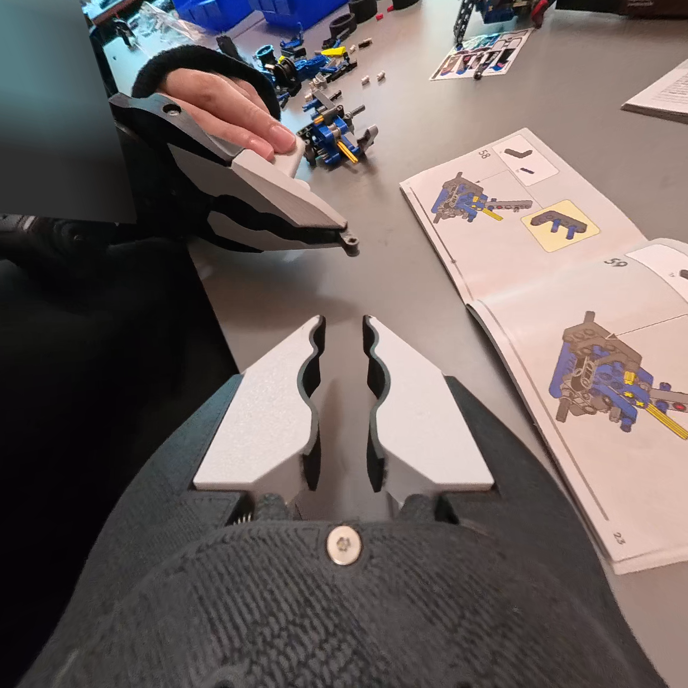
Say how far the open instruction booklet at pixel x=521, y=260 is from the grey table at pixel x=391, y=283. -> 3.2 inches.
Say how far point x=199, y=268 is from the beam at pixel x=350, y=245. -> 7.6 inches.
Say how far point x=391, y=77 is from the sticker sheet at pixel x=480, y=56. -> 3.8 inches.
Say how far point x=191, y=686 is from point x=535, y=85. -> 15.8 inches.
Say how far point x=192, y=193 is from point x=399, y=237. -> 5.7 inches.
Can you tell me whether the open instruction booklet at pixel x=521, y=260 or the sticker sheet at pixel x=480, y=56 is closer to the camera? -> The open instruction booklet.
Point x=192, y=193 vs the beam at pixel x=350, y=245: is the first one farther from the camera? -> Yes.
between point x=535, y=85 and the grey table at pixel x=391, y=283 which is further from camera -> Point x=535, y=85.
